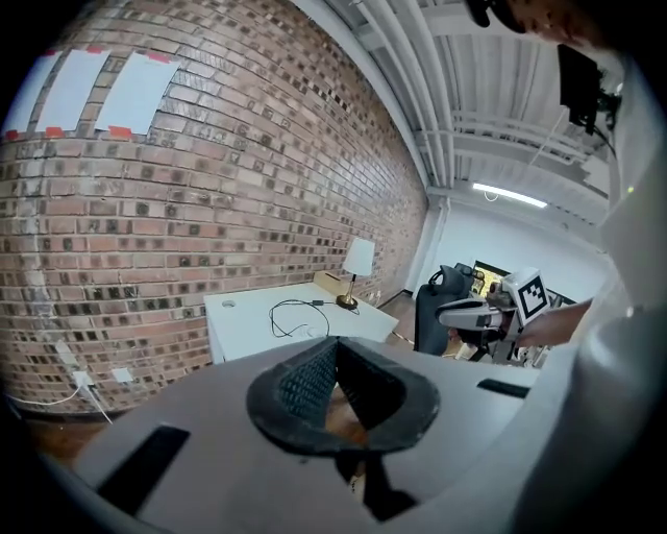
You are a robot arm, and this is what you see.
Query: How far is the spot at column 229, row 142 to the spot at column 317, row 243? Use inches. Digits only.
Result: 28.3
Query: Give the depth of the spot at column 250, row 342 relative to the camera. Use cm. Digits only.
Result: 43.8
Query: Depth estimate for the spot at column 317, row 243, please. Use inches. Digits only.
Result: 39.9
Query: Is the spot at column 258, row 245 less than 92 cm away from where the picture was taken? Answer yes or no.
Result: yes
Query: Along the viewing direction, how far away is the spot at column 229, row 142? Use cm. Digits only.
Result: 45.3
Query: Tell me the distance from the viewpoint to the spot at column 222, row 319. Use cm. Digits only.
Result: 48.7
